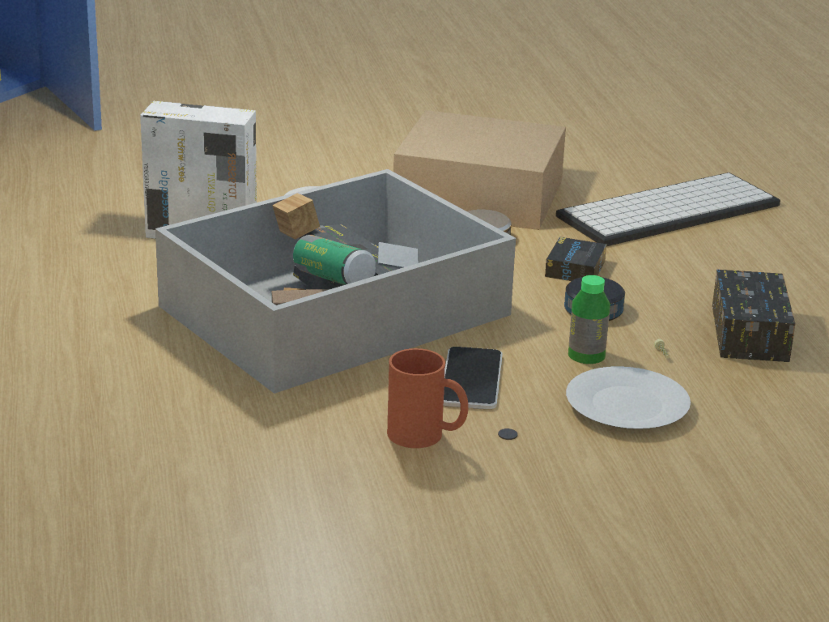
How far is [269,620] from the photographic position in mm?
1771

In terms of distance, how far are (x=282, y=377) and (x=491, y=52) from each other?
144.6cm

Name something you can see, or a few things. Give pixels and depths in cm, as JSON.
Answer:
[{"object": "tile", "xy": [397, 255], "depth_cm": 237.3}]

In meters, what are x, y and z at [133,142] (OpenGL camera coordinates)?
(-0.490, 0.294, -2.958)

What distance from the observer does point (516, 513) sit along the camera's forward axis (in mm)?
1964

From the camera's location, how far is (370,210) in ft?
8.419

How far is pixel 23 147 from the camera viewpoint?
9.576ft

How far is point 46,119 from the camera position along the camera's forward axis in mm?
3043

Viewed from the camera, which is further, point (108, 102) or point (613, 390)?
point (108, 102)

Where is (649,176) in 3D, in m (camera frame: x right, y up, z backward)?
(0.401, 0.230, -2.894)

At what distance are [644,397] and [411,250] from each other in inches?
15.96

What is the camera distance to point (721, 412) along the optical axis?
218.6 cm

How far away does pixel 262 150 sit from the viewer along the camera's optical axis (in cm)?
294.4

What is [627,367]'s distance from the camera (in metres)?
2.257

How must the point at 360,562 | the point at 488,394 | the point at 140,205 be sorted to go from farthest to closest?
the point at 140,205
the point at 488,394
the point at 360,562

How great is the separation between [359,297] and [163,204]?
0.491m

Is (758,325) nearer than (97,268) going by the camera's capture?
Yes

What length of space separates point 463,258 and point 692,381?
0.349 meters
